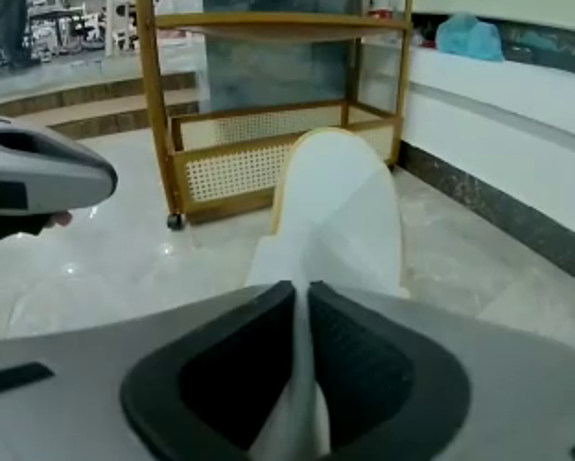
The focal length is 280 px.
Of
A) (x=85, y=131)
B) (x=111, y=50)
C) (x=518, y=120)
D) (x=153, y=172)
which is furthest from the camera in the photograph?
(x=111, y=50)

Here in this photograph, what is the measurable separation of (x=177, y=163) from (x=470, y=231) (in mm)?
724

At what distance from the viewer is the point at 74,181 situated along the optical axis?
0.149m

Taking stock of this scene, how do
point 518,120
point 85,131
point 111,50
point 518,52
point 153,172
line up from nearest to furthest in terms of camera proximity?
point 518,120 → point 518,52 → point 153,172 → point 85,131 → point 111,50

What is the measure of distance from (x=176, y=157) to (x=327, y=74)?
25.45 inches

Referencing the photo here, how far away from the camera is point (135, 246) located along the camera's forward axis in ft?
2.068

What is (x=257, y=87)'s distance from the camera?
31.94 inches

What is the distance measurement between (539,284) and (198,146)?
0.993 metres

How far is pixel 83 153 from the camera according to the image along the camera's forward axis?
17.3 centimetres

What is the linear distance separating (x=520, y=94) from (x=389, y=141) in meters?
0.388

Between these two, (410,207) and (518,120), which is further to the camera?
(410,207)

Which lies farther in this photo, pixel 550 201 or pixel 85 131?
pixel 85 131

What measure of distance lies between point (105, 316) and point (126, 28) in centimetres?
344.1

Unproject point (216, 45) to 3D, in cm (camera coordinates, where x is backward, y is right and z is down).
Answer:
(-68.0, -22.3, -53.4)

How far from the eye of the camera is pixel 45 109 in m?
1.204

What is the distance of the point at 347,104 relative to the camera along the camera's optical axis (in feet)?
3.118

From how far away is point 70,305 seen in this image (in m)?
0.494

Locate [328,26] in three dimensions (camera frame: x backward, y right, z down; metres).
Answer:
(-0.490, 0.091, -0.442)

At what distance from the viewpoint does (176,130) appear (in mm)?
776

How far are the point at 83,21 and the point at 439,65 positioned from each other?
19.176 ft

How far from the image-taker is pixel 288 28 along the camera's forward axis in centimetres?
47.1

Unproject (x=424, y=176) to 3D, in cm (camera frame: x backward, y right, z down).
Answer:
(-81.0, 43.7, -15.5)

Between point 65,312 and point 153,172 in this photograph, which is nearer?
point 65,312
